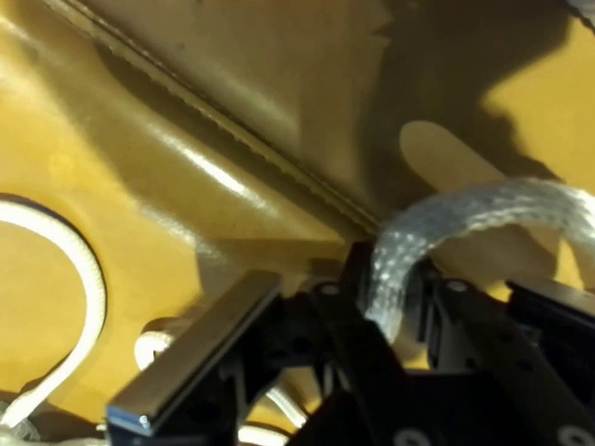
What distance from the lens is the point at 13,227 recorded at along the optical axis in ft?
0.578

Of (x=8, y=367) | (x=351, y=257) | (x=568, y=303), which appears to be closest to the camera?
(x=568, y=303)

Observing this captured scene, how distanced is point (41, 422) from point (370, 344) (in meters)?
0.187

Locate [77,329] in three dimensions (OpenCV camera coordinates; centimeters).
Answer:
(-9.2, 4.4, 19.1)

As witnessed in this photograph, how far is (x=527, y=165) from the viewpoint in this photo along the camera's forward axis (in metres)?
0.167

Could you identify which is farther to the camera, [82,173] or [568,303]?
[82,173]

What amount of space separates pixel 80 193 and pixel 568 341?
0.164m

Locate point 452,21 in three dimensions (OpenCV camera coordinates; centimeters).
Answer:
(5.2, -6.8, 15.2)

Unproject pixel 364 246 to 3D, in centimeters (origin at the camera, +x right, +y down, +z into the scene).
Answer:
(2.4, 0.9, 16.3)

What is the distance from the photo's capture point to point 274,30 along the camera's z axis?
152 millimetres

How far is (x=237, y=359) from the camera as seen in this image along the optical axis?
0.108 metres

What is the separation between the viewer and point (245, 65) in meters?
0.155

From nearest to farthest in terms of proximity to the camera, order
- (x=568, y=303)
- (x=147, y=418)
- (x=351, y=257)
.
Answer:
(x=147, y=418), (x=568, y=303), (x=351, y=257)

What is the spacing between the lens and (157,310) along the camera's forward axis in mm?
186

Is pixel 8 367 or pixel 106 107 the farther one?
pixel 8 367

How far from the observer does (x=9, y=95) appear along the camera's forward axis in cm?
15.6

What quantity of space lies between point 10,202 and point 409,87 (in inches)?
5.93

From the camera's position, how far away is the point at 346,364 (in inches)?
3.54

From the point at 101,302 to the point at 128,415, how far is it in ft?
0.365

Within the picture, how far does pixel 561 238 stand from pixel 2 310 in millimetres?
225

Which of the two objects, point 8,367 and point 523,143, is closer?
point 523,143

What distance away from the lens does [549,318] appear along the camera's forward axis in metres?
0.119

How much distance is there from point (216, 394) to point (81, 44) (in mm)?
124
